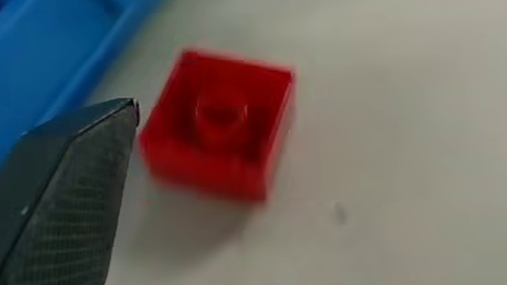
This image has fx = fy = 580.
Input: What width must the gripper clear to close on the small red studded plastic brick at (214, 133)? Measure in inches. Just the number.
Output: 1.4
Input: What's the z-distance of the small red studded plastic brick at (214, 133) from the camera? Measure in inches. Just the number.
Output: 5.9
